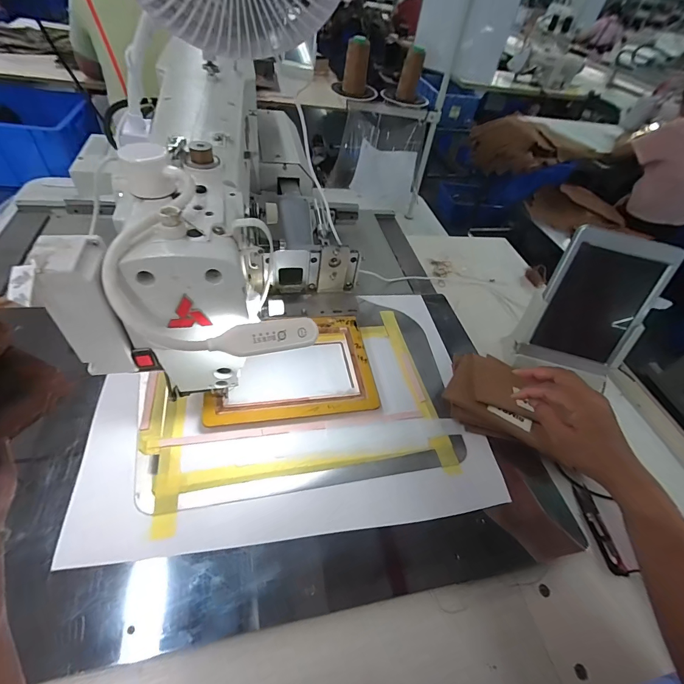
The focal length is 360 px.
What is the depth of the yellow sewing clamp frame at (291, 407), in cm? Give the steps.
Edges: (202, 401), (375, 381)
True span ≈ 24.6 cm
Span in pixels = √((375 − 202)² + (401 − 381)²) = 174 px
Depth = focal length × true span ÷ span in pixels = 360 × 24.6 ÷ 174 = 50.9 cm
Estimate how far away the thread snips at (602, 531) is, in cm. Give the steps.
Edges: (574, 483), (623, 576)
True span ≈ 13.2 cm
Span in pixels = √((623 − 574)² + (576 − 483)²) = 105 px
Depth = focal length × true span ÷ span in pixels = 360 × 13.2 ÷ 105 = 45.3 cm
